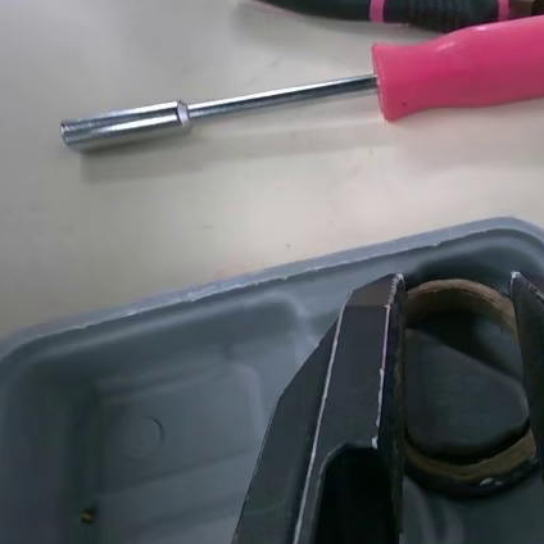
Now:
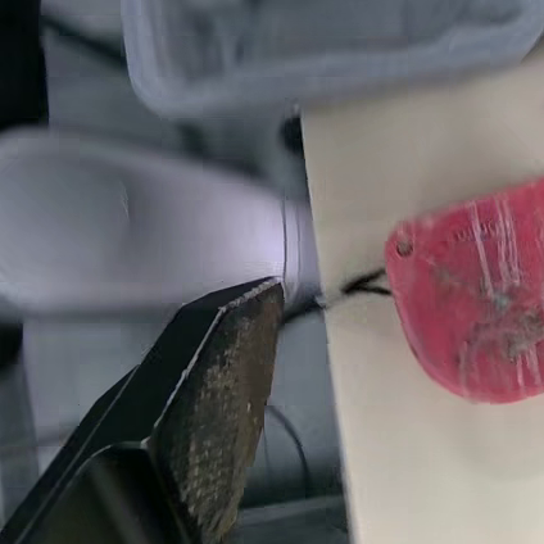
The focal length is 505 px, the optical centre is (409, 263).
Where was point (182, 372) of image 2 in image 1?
on the gripper
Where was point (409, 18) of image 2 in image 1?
out of view
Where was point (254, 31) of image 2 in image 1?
out of view
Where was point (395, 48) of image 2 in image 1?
out of view
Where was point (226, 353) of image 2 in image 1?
on the gripper
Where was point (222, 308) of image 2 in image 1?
on the gripper
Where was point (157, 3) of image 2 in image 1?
out of view
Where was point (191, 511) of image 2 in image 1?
on the gripper
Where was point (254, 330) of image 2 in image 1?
on the gripper
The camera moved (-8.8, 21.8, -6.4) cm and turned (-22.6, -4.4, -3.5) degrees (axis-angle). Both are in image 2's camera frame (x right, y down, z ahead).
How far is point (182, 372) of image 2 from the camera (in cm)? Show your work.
Same point in image 1: it moves with the camera, so can't triangulate
Depth ~ 6.2 cm
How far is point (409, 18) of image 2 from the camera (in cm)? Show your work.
Same point in image 1: out of view, so can't triangulate
Depth ~ 15.0 cm
